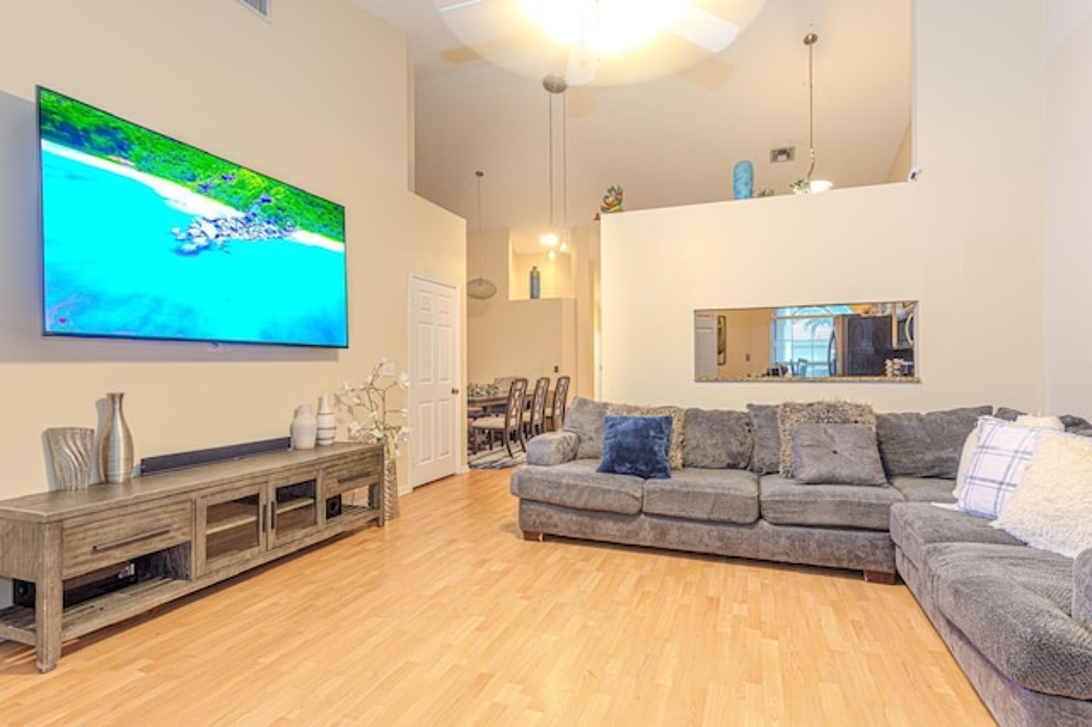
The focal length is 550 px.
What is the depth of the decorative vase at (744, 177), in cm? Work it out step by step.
Endpoints: (743, 159), (743, 199)
Real span ≈ 31.0 cm
Apparent span = 199 − 159 = 40 px
Depth = focal length × real span ÷ apparent span = 550 × 31.0 ÷ 40 = 426.2 cm
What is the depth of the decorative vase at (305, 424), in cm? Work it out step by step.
Endpoints: (303, 404), (303, 450)
Real span ≈ 29.7 cm
Apparent span = 450 − 404 = 46 px
Depth = focal length × real span ÷ apparent span = 550 × 29.7 ÷ 46 = 355.1 cm
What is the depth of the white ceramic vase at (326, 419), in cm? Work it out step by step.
Endpoints: (326, 392), (326, 446)
Real span ≈ 36.5 cm
Apparent span = 446 − 392 = 54 px
Depth = focal length × real span ÷ apparent span = 550 × 36.5 ÷ 54 = 371.8 cm
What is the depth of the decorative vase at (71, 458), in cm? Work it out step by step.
Endpoints: (69, 426), (69, 490)
Real span ≈ 27.6 cm
Apparent span = 490 − 426 = 64 px
Depth = focal length × real span ÷ apparent span = 550 × 27.6 ÷ 64 = 237.2 cm
